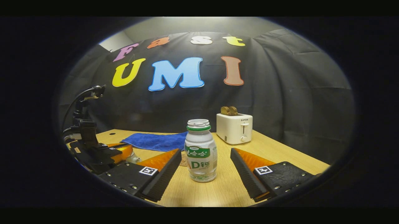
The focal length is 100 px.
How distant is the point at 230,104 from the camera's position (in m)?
0.578

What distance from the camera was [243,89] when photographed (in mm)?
551

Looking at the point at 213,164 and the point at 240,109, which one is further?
the point at 240,109

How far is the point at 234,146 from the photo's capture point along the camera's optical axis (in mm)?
376

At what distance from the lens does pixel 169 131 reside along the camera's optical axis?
24.01 inches

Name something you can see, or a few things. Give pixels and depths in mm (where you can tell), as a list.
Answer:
- white toaster [233,128]: 386 mm
- round coaster [184,161]
- water bottle [201,150]
- folded blue towel [156,141]: 369 mm

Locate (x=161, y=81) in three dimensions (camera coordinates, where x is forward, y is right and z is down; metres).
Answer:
(0.530, -0.251, -0.281)

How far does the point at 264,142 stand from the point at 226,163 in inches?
10.02

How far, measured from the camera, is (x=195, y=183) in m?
0.173

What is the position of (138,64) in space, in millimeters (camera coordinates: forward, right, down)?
(498, -521, -526)

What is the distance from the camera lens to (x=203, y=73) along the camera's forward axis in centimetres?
52.6

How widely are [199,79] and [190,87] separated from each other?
0.260 ft

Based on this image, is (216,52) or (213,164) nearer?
(213,164)

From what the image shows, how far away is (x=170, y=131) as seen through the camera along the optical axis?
61.0 centimetres

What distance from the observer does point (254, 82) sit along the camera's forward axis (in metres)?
0.533

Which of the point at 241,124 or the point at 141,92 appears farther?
the point at 141,92

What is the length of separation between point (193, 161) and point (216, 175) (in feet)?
0.297

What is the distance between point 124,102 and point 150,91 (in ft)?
0.978
